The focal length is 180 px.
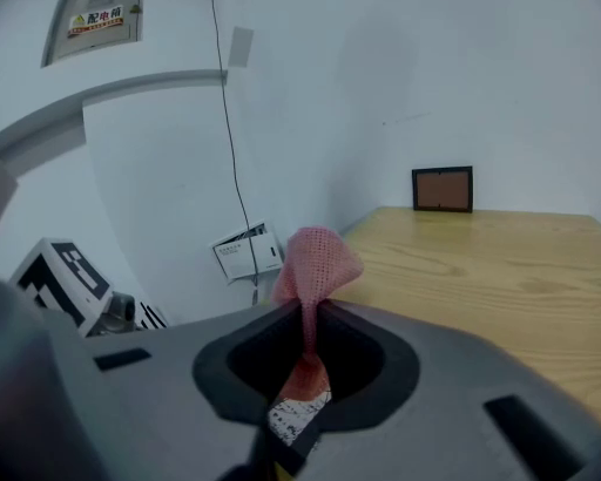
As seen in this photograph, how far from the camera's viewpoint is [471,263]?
0.209 metres

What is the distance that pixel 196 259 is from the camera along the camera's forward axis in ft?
2.434

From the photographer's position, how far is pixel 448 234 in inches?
11.34

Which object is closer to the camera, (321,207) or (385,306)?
(385,306)

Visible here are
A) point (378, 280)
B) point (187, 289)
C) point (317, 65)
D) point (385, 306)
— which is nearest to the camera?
point (385, 306)

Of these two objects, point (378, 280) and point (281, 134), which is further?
point (281, 134)

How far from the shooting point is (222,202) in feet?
2.515

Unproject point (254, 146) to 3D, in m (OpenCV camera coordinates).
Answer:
(-0.236, -0.464, 0.788)

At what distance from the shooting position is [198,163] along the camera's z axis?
66.4 centimetres

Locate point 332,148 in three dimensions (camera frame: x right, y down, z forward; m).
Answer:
(0.106, -0.302, 0.525)

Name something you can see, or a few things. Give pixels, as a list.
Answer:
- pink mesh cloth (315,258)

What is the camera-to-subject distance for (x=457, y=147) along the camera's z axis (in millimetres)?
278

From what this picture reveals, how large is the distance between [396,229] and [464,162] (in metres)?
0.228

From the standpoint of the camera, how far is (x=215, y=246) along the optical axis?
2.565 ft

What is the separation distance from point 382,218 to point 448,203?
174mm

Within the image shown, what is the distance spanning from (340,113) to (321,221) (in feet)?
1.391

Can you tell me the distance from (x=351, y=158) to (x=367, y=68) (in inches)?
10.47

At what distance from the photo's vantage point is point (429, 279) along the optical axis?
0.727 ft
